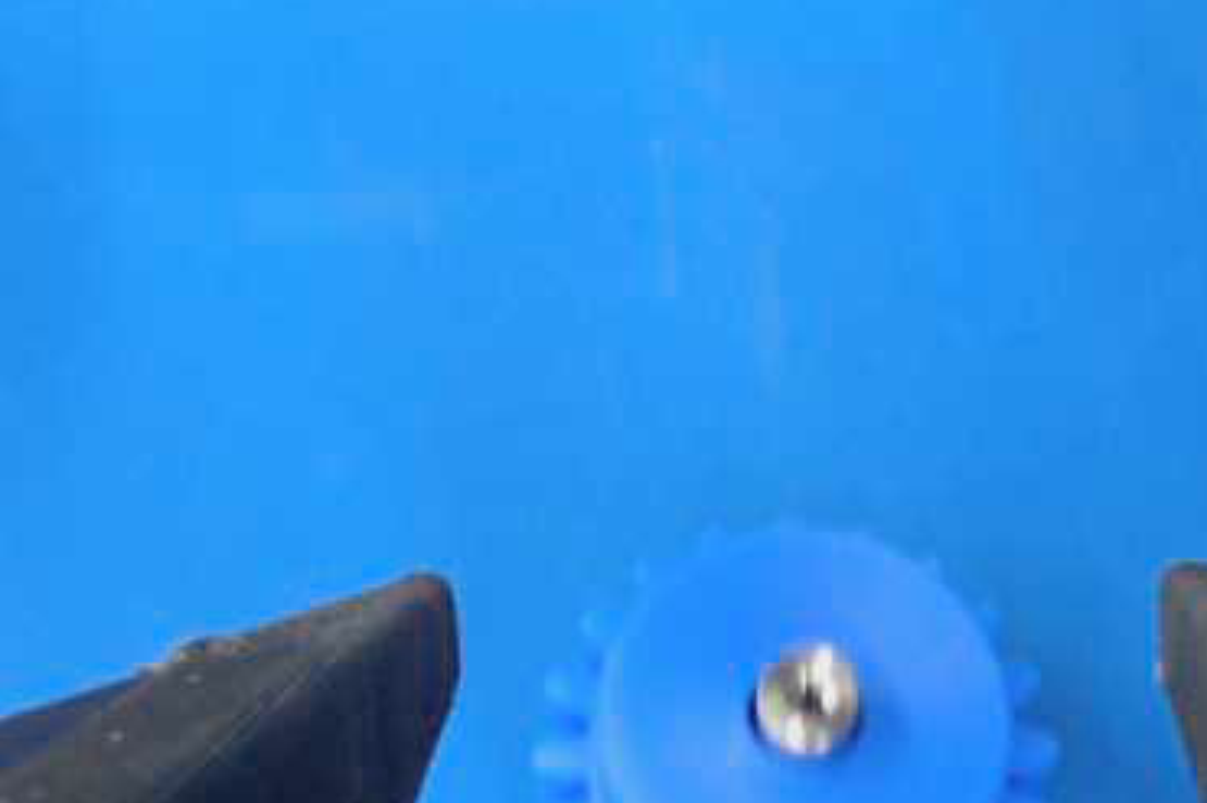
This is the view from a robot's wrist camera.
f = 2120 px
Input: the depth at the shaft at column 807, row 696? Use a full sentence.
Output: The distance from the camera to the shaft at column 807, row 696 is 10in.
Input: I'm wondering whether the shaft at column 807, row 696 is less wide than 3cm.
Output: Yep.
